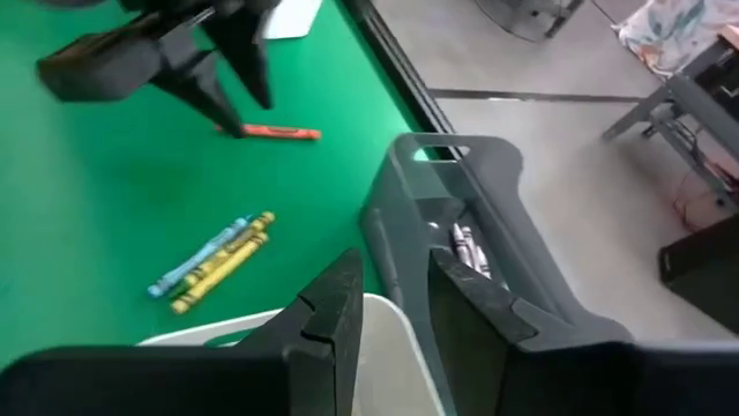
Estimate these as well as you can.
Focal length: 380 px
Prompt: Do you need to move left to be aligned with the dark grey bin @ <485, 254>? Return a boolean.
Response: false

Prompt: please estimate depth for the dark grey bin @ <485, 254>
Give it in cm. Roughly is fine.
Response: around 35 cm

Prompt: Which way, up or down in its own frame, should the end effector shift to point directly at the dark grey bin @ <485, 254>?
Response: down

